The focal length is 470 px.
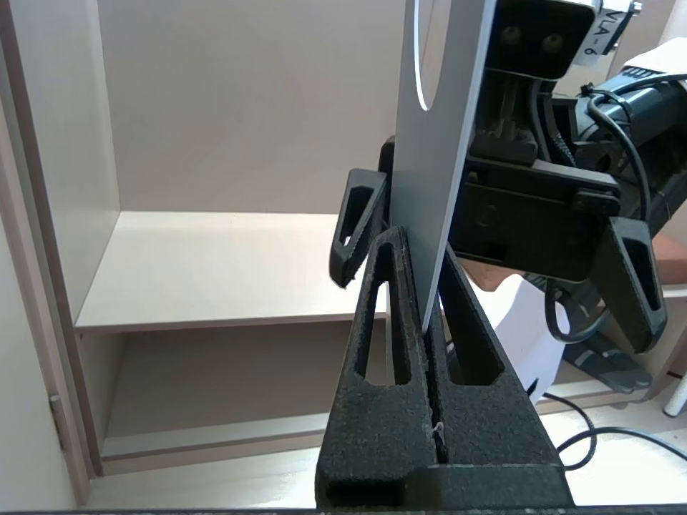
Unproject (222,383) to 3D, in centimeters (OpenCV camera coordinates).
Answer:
(-30.3, 31.4, 117.8)

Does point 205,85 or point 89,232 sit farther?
point 205,85

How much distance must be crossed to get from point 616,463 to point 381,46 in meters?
1.21

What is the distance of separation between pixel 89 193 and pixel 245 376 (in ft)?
1.88

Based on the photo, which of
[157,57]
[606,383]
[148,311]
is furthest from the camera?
[606,383]

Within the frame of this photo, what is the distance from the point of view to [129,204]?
3.864 ft

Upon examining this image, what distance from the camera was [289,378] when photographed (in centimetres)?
122.7

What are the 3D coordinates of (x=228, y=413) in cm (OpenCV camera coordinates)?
(-27.0, 36.6, 110.4)

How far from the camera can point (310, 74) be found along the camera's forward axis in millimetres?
1125

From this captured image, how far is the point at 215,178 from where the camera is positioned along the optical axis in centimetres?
119.7

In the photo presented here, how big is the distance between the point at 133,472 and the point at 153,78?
2.799 ft

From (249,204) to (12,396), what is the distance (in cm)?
73.0

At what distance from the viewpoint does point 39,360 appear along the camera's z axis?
0.73m

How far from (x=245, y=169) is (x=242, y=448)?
2.198 feet

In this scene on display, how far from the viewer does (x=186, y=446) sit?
1.01 m

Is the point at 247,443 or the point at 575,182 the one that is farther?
the point at 247,443

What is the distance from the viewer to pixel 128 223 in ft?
3.68

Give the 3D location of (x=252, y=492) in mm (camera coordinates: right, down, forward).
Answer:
(-194, 505, 1001)

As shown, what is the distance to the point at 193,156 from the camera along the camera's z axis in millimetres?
1157

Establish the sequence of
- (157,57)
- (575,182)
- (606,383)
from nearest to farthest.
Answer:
(575,182) → (157,57) → (606,383)

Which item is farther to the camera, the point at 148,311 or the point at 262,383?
the point at 262,383

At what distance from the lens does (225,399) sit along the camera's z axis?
1.14 m

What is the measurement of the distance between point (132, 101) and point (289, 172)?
392mm
